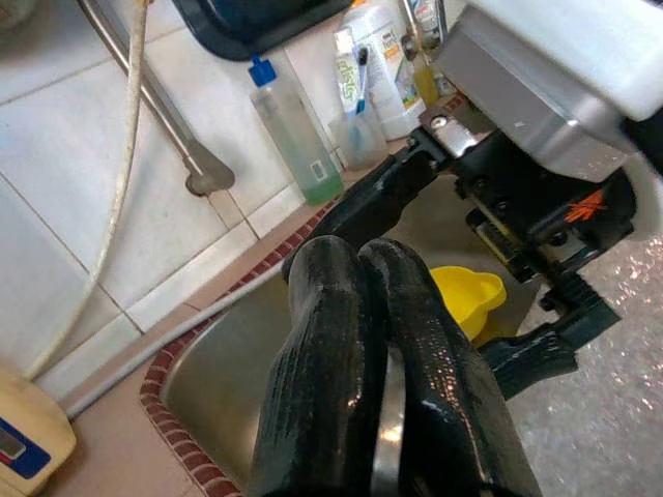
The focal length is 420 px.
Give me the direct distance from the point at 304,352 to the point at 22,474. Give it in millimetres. 346
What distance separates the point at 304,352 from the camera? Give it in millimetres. 61
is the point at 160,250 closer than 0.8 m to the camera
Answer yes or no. Yes
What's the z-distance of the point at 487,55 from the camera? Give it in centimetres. 9
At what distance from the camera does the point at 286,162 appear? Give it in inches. 23
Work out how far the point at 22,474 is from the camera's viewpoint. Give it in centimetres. 29
